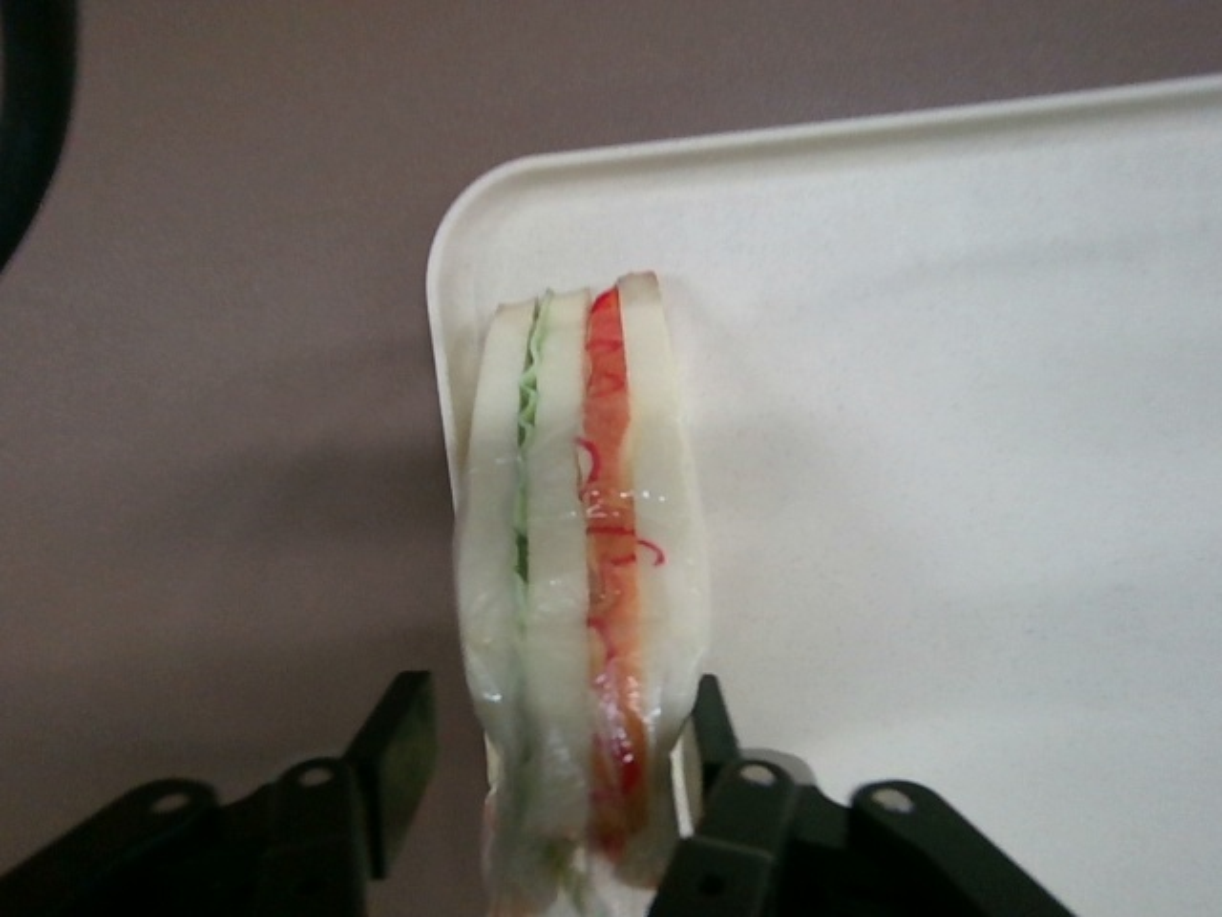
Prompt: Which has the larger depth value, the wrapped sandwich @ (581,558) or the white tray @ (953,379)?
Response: It's the white tray.

